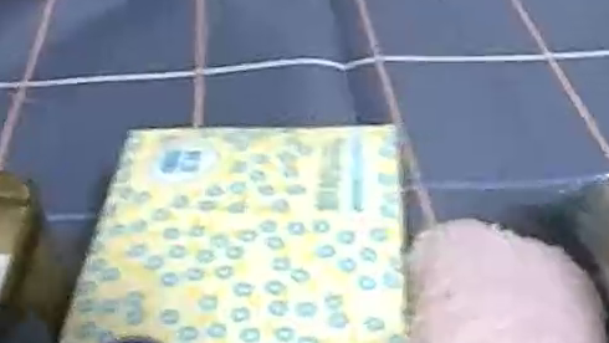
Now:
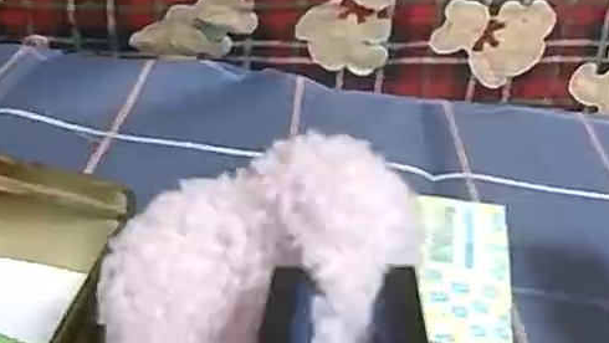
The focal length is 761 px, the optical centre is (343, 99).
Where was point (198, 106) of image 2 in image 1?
[105, 31]
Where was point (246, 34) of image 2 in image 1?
out of view
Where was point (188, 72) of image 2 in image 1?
out of view
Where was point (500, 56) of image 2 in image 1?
out of view
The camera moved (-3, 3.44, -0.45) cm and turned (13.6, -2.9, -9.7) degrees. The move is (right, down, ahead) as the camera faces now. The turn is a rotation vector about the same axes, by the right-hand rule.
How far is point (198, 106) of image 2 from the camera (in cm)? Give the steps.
Same point in image 1: (105, 31)
Lens distortion: too large to triangulate
Depth ≈ 39.7 cm
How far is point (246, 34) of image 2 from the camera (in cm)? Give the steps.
Same point in image 1: out of view, so can't triangulate
Depth ≈ 44.6 cm
